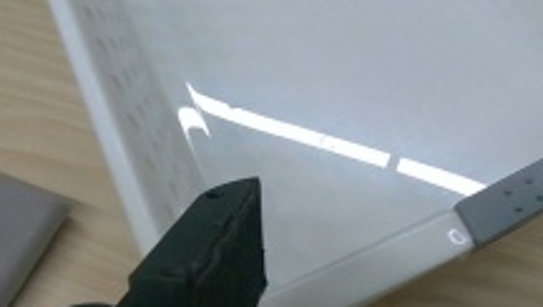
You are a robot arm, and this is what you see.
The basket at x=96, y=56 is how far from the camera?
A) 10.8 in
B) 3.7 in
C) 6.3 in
C
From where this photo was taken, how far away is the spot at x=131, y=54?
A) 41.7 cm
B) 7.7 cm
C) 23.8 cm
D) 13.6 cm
C
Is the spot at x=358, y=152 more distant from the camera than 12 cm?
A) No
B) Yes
B
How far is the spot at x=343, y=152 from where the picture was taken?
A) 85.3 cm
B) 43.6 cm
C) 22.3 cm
C
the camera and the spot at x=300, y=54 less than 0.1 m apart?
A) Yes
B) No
B
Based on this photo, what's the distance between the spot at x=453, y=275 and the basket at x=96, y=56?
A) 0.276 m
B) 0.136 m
B
